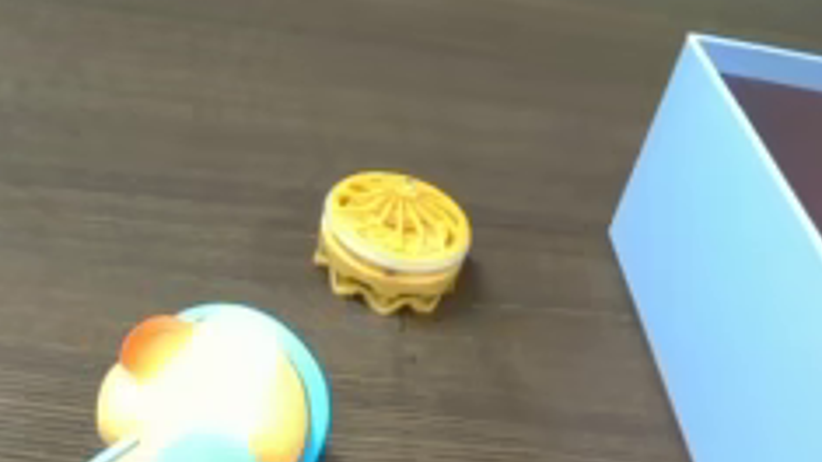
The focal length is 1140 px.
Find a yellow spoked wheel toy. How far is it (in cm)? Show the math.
Pixel: (393, 225)
Edge pixels: (323, 216), (456, 269)
Apparent size = sqrt((456 - 323)^2 + (269 - 216)^2) = 143 px
True size ≈ 4.7 cm
Depth = focal length * true size / apparent size = 1140 * 4.7 / 143 = 37.5 cm
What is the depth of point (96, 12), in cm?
52.3
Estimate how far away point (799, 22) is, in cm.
66.4
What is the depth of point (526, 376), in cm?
36.7
